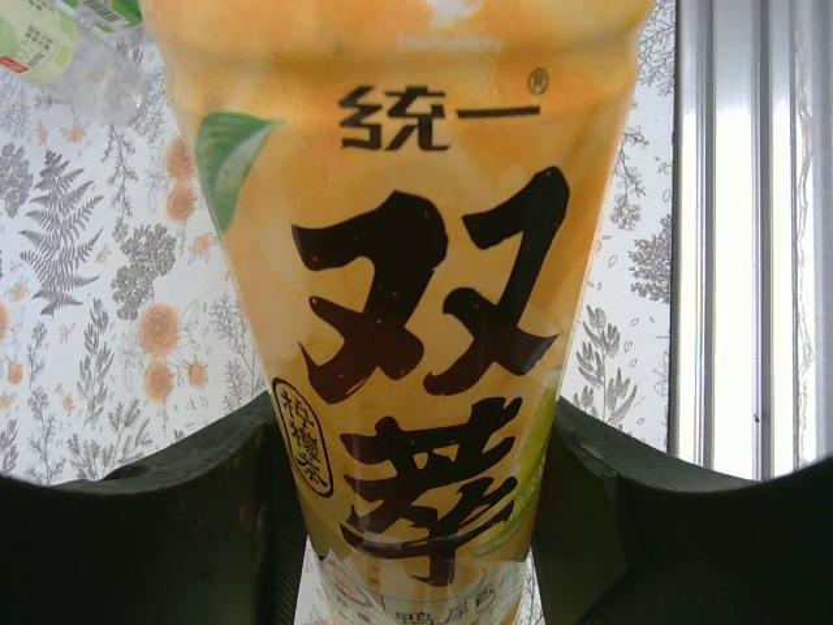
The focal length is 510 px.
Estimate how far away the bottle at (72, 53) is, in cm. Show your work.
True size: about 5.6 cm
Edge pixels: (48, 91), (87, 30)
Size in the image = sqrt((87 - 48)^2 + (91 - 30)^2) = 72 px
Depth = focal length * true size / size in the image = 510 * 5.6 / 72 = 39.7 cm
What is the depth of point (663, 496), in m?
0.06
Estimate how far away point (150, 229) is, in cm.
42.8
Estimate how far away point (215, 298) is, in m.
0.40
